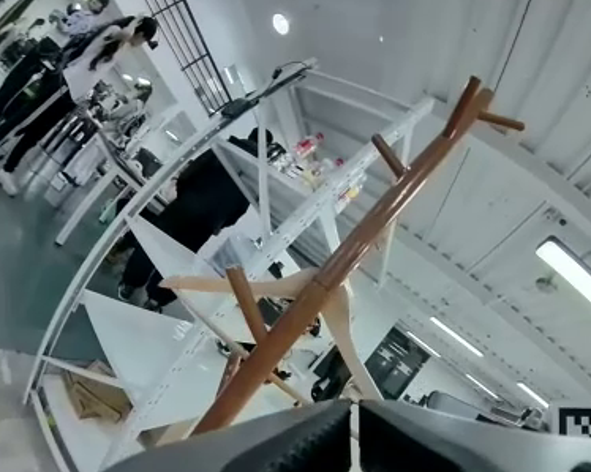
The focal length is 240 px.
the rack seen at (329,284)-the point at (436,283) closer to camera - The rack seen at (329,284)
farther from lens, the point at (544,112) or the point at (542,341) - The point at (542,341)
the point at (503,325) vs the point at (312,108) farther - The point at (503,325)
